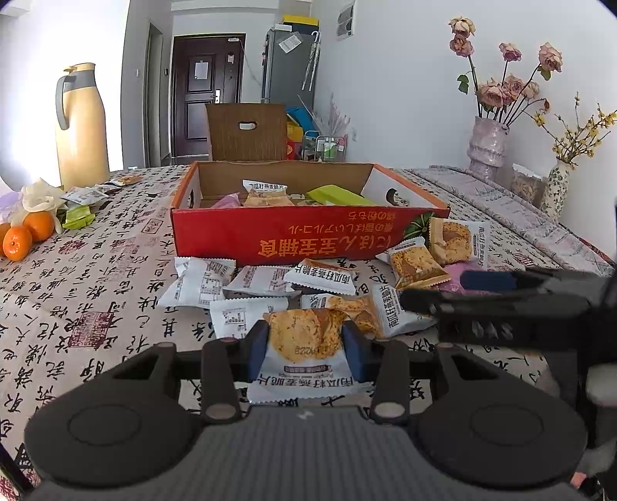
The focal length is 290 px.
Seen from the camera, pixel 416,133 lies at a depth of 1.3 m.
In camera coordinates, pixel 458,123 has a depth of 1.0 m.
Measured point to point, pixel 436,257 and pixel 416,133 are 1.3 m apart.
Between pixel 436,257 and pixel 464,176, the lens is nearest to pixel 436,257.
